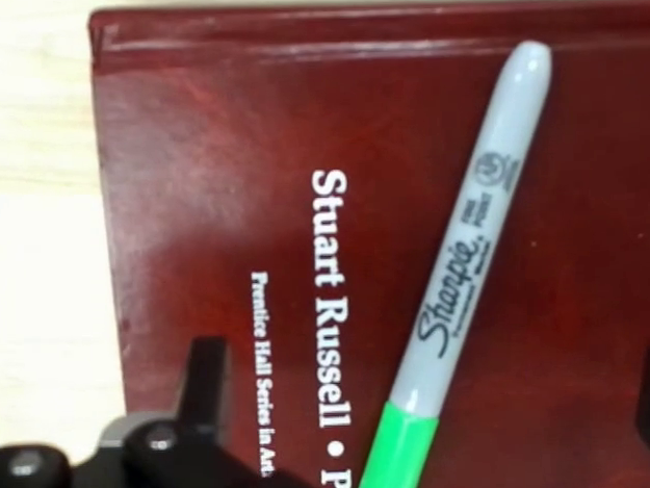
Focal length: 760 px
What's the camera's distance to point (1, 44)?
Answer: 206 mm
Locate the dark red book and estimate the distance from the camera (mm).
Answer: (249, 119), 177 mm
